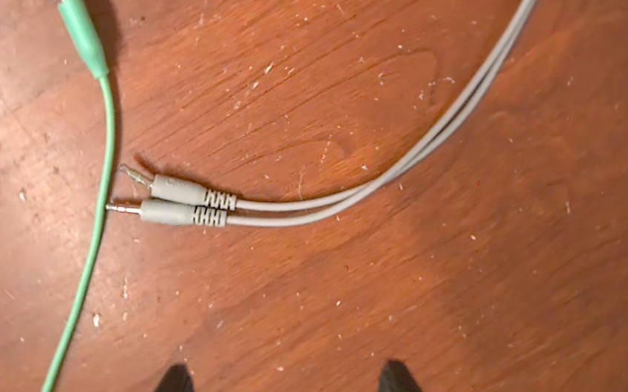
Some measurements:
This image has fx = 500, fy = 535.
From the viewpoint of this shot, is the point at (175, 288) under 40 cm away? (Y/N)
Y
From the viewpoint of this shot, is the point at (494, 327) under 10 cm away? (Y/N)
N
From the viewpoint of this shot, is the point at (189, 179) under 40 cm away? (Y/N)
Y
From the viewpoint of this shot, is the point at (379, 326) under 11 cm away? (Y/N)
N
